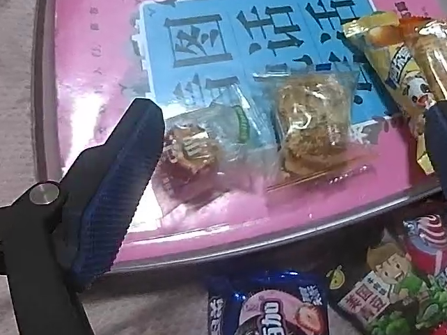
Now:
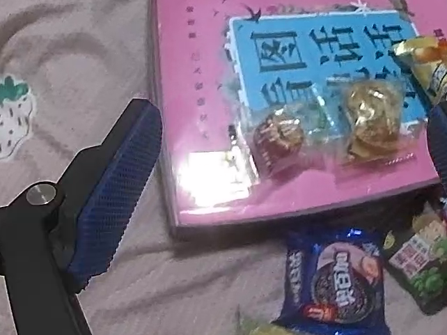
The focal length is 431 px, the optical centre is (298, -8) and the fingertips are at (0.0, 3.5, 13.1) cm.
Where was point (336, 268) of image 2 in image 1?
[265, 321]
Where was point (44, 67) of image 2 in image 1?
out of view
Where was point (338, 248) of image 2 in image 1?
[267, 297]
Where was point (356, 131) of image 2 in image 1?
[288, 144]
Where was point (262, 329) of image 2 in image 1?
out of view
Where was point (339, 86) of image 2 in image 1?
[270, 83]
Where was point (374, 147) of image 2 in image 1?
[312, 162]
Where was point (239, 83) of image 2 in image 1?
[147, 84]
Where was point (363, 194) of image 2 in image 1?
[303, 221]
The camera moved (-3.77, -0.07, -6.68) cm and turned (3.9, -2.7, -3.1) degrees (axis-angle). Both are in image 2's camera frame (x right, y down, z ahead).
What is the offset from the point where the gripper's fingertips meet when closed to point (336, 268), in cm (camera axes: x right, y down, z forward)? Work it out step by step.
Match in image 1: (265, 321)
Lens distortion: too large to triangulate
Depth by eye ≈ 20.8 cm
Right of the camera ≈ 2.2 cm
Down from the camera ≈ 15.7 cm
From the fingertips = (right, down, depth) - fingertips = (2.2, 15.7, 20.8) - (0.0, 3.5, 13.1) = (2.2, 12.2, 7.7) cm
Between the fingers? no
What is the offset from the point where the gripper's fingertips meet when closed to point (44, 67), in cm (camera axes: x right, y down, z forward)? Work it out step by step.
Match in image 1: out of view, so can't triangulate
Depth by eye ≈ 26.8 cm
Right of the camera ≈ -18.2 cm
Down from the camera ≈ 5.4 cm
From the fingertips = (right, down, depth) - fingertips = (-18.2, 5.4, 26.8) - (0.0, 3.5, 13.1) = (-18.2, 1.9, 13.7) cm
Between the fingers? no
